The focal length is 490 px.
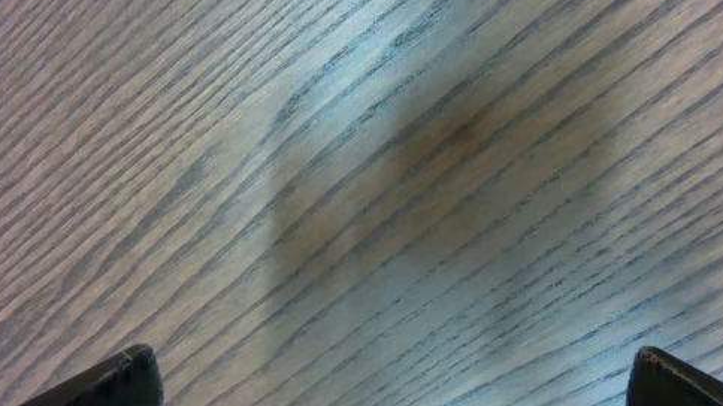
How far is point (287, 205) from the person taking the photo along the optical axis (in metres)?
0.167

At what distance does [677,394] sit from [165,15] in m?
0.169

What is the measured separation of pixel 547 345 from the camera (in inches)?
6.44

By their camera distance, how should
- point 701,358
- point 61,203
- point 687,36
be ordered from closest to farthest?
point 687,36 → point 701,358 → point 61,203

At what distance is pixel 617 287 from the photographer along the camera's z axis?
0.155 meters

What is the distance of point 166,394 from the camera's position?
19.4cm

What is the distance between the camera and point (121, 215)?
0.178 m

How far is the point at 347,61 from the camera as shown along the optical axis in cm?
15.2

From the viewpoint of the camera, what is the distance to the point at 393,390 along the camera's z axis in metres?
0.177

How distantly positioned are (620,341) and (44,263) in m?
0.210

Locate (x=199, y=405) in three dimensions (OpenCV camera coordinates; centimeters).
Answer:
(-6.2, 7.8, 19.3)

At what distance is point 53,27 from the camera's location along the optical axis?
0.545 feet

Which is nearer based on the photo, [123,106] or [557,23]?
[557,23]

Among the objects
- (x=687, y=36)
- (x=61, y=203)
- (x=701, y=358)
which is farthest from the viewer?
(x=61, y=203)

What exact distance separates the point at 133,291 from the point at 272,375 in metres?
0.060

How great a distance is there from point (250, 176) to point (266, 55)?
40 millimetres

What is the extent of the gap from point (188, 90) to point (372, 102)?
0.062m

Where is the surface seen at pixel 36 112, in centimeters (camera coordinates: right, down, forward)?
(-11.3, -3.2, 17.4)

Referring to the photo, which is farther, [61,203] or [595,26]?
[61,203]

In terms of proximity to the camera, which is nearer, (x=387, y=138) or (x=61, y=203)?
(x=387, y=138)

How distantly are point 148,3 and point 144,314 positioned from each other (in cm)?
11.0

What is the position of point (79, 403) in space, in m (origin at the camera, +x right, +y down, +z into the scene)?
(-0.042, 0.030, 0.075)

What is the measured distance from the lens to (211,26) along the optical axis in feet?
0.514
